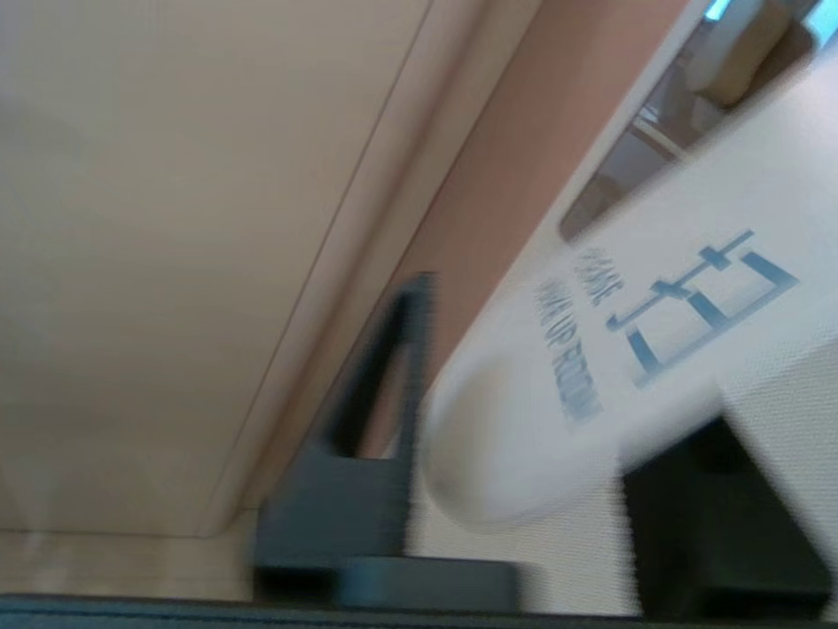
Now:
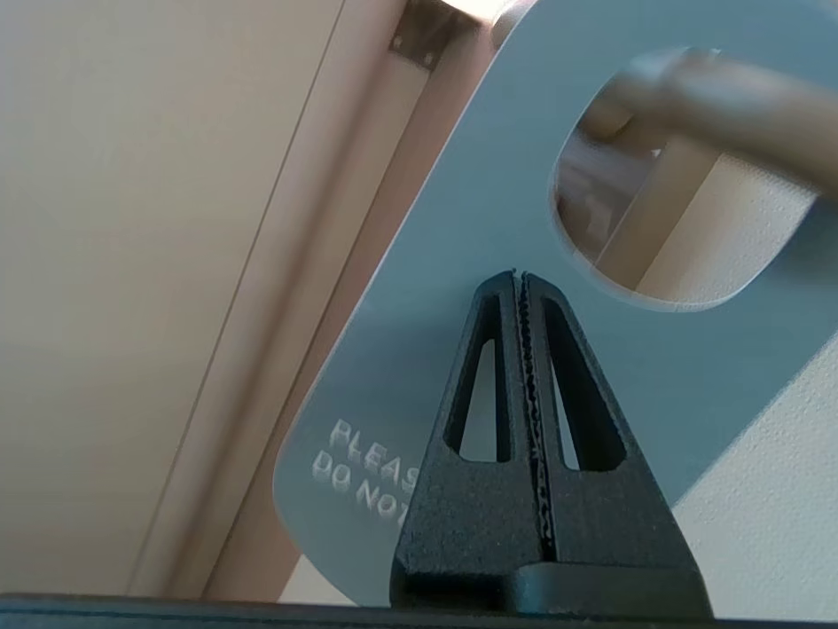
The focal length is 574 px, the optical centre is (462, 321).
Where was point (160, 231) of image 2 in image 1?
[292, 81]
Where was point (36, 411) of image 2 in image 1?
[172, 253]
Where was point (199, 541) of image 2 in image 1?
[302, 395]
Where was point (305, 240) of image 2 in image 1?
[429, 105]
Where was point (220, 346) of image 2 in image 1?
[338, 208]
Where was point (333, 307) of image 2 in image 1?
[448, 180]
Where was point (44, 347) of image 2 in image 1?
[181, 192]
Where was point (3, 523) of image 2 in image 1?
[142, 354]
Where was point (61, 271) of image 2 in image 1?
[200, 117]
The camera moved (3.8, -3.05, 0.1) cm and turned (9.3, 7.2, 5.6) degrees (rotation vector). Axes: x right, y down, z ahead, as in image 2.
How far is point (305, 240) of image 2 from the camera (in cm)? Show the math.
In image 1: (429, 105)
Lens distortion: small
Without the rotation = (429, 105) rotated by (-9.3, -7.2, -5.6) degrees = (343, 211)
Parallax in x = 343 - 305 = 38 px
Pixels from centre = 343 - 462 = -119 px
Depth = (focal length * move right - pixels from centre * move ahead) / parallax = (574 * 3.8 - (-119) * 0.1) / 38 = (2181.2 - (-11.9)) / 38 = 2193.1 / 38 = 57.7 cm
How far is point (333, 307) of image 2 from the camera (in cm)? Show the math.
In image 1: (448, 180)
Lens distortion: small
Without the rotation = (448, 180) rotated by (-9.3, -7.2, -5.6) degrees = (367, 280)
Parallax in x = 367 - 333 = 34 px
Pixels from centre = 367 - 462 = -95 px
Depth = (focal length * move right - pixels from centre * move ahead) / parallax = (574 * 3.8 - (-95) * 0.1) / 34 = (2181.2 - (-9.5)) / 34 = 2190.7 / 34 = 64.4 cm
